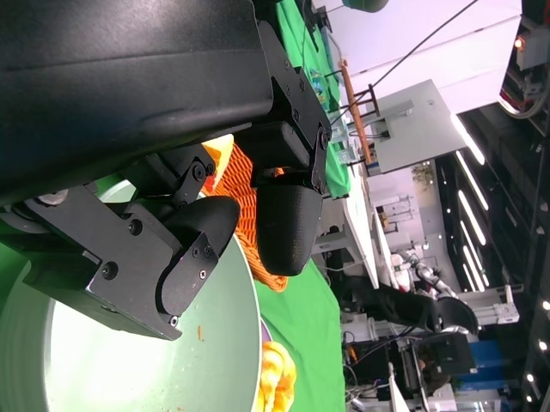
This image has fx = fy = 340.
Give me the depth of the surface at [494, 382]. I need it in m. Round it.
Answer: 5.34 m
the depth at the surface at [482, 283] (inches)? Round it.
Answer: 215 in
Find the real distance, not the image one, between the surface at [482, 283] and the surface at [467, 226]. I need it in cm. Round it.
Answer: 99 cm
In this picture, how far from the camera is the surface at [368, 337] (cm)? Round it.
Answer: 271 cm
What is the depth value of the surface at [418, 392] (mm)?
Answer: 3009 mm
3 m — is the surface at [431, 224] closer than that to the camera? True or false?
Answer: false
